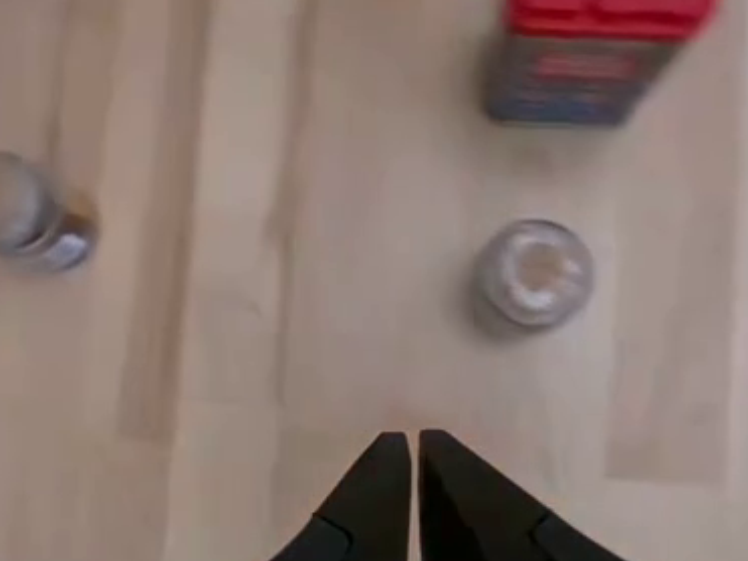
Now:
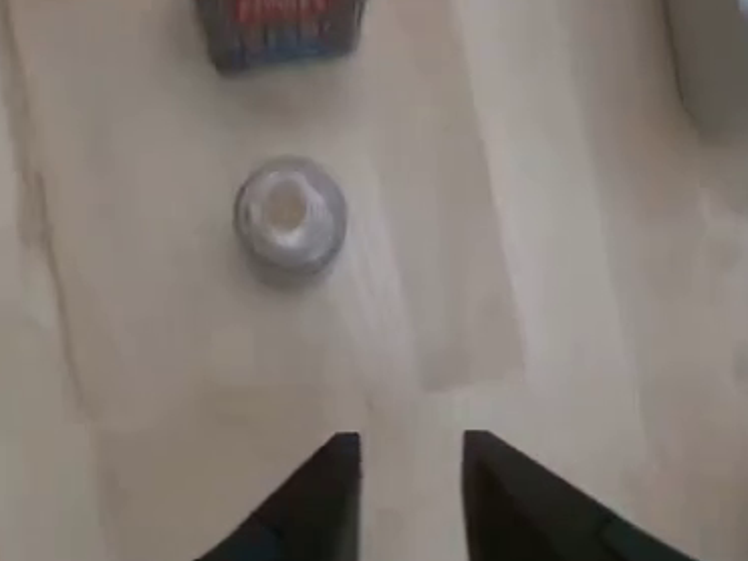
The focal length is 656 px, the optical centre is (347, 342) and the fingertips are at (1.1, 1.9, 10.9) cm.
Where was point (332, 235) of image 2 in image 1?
[570, 305]
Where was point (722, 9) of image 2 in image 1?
out of view
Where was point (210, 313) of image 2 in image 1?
[420, 342]
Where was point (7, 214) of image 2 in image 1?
[260, 205]
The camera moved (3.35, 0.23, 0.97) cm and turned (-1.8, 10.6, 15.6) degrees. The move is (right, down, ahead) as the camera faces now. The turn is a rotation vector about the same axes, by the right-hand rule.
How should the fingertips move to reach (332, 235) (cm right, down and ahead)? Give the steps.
Same point in image 1: (570, 305)
Lens distortion: small
With the camera's turn undone = (570, 305) rotated by (1.8, -10.6, -15.6) degrees = (423, 246)
Parallax in x = 423 - 332 = 91 px
Pixels from centre = 423 - 347 = 76 px
Depth = (focal length * move right - pixels from centre * move ahead) / parallax = (656 * 3.35 - 76 * 0.97) / 91 = (2197.6 - 73.72) / 91 = 2123.88 / 91 = 23.3 cm
Right of the camera = (x - centre x) * depth / focal length = (332 - 347) * 23.3 / 656 = -0.5 cm
Down from the camera = (y - centre y) * depth / focal length = (235 - 342) * 23.3 / 656 = -3.8 cm
From the fingertips = (right, down, depth) - fingertips = (-0.5, -3.8, 23.3) - (1.1, 1.9, 10.9) = (-1.6, -5.7, 12.4) cm
Between the fingers? no
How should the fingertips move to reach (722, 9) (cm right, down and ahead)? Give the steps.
Same point in image 1: out of view, so can't triangulate
Depth ~ 25.4 cm
Right of the camera ~ 14.7 cm
Down from the camera ~ -13.1 cm
From the fingertips = (right, down, depth) - fingertips = (14.7, -13.1, 25.4) - (1.1, 1.9, 10.9) = (13.6, -15.0, 14.5) cm
Between the fingers? no
